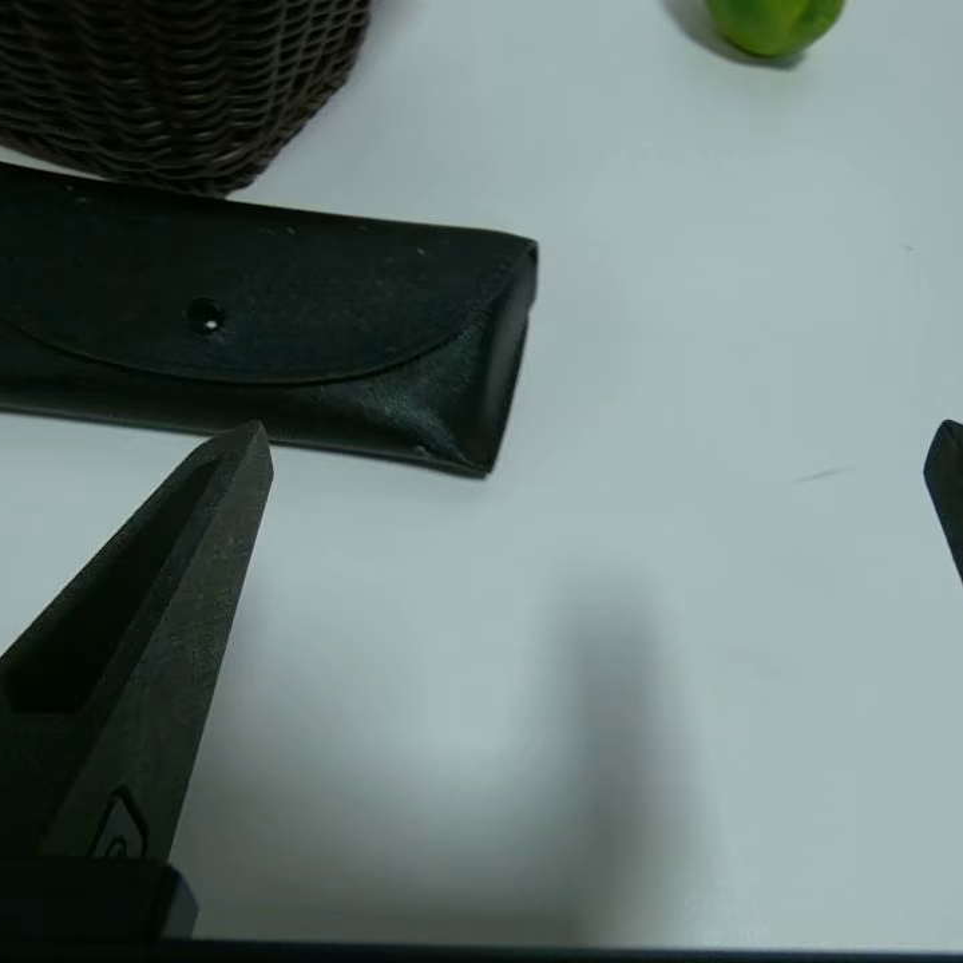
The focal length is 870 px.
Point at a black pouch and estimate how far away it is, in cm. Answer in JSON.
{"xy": [154, 309], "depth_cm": 21.7}
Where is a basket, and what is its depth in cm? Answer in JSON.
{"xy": [154, 91], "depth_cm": 25.7}
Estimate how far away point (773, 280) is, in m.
0.31
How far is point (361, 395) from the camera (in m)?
0.22
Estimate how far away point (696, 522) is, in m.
0.24
